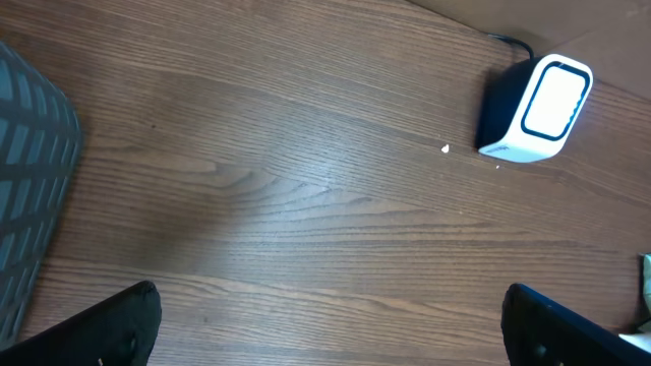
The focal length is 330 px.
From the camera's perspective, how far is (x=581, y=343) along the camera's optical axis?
0.219ft

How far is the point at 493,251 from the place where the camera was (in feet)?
1.526

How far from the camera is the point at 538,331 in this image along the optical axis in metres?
0.079

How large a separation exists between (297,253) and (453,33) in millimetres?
352

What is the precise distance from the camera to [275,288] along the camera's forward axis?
0.379 meters

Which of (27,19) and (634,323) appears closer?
(27,19)

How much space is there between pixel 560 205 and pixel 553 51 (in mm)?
227

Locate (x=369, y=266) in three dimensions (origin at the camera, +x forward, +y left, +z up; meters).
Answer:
(0.412, -0.053, -0.103)

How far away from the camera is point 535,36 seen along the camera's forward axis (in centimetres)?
43.9

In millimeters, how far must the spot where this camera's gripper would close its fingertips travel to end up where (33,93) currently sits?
239

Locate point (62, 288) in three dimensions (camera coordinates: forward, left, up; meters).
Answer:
(0.320, 0.259, -0.102)

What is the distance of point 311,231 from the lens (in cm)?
39.0

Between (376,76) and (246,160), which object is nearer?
(246,160)

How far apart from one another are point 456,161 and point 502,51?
0.174 m

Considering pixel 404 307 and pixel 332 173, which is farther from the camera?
pixel 404 307

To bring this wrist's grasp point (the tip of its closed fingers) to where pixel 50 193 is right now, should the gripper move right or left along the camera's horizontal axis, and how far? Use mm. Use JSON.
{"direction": "left", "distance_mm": 223}

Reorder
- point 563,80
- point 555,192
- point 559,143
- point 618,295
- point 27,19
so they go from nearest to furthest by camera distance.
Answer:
point 27,19, point 563,80, point 559,143, point 555,192, point 618,295

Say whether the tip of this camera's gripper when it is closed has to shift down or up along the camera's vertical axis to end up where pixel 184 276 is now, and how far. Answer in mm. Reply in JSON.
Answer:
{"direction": "down", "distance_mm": 64}

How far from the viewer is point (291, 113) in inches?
14.96

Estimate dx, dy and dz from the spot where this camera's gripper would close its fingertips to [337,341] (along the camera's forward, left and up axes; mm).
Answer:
(307, -13, -158)

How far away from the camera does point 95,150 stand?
325mm

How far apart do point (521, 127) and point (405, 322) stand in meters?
0.283

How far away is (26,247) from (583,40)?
25.13 inches

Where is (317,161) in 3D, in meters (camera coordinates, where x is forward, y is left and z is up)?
(0.390, 0.011, 0.027)

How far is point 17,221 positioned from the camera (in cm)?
21.7

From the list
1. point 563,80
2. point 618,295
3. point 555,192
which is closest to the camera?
point 563,80

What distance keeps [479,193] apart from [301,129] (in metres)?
0.262
